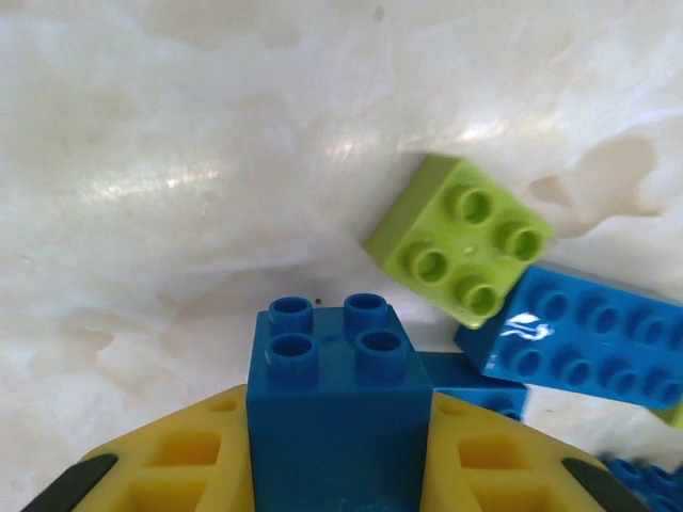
Of the two objects the blue two-by-two lego at (336, 373) and the lime lego at (459, 240), the farther one from the fingertips is the lime lego.
Pushing the blue two-by-two lego at (336, 373) to the longer blue lego at (582, 336) moves it, in depth from the camera, farther
Sideways direction for the longer blue lego at (582, 336) to reach alignment with the gripper, in image terms: left.
